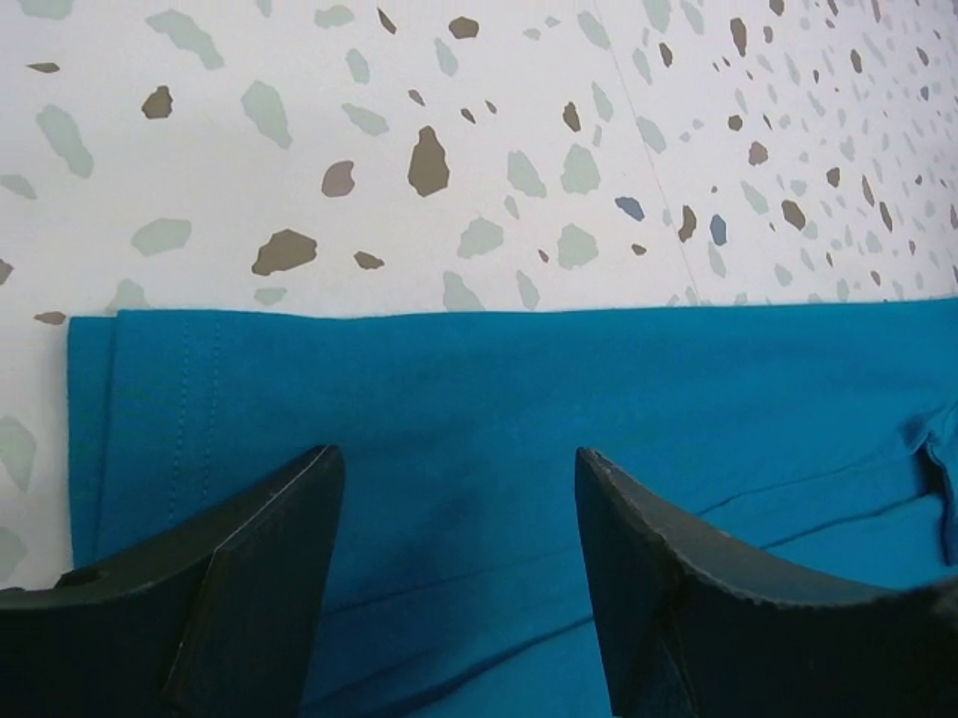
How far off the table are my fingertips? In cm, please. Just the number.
2.3
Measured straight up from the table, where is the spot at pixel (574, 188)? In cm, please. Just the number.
0.0
